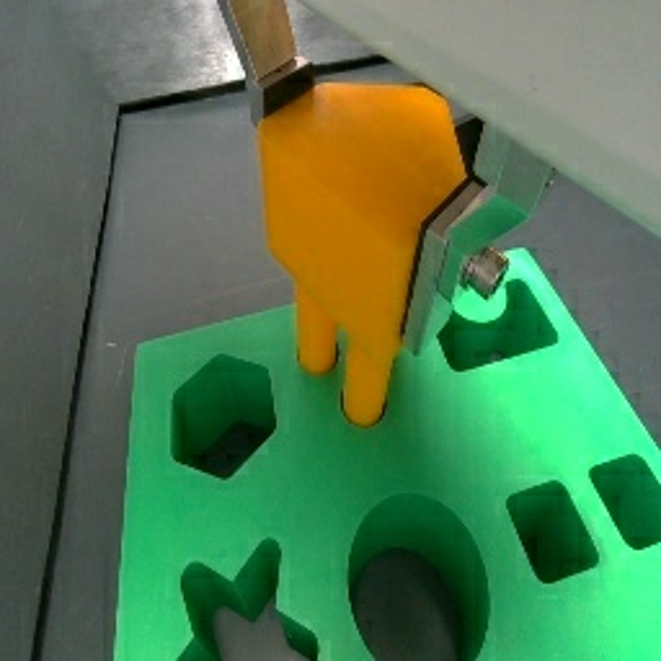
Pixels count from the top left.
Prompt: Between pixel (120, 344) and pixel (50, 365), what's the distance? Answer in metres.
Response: 0.043 metres

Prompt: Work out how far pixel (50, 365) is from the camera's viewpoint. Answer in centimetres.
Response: 25.2 centimetres

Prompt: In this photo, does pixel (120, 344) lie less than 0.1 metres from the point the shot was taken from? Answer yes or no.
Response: No

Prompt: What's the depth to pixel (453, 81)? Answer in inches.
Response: 2.8 inches

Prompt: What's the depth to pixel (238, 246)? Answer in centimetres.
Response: 33.1 centimetres

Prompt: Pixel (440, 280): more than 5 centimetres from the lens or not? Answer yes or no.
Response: Yes

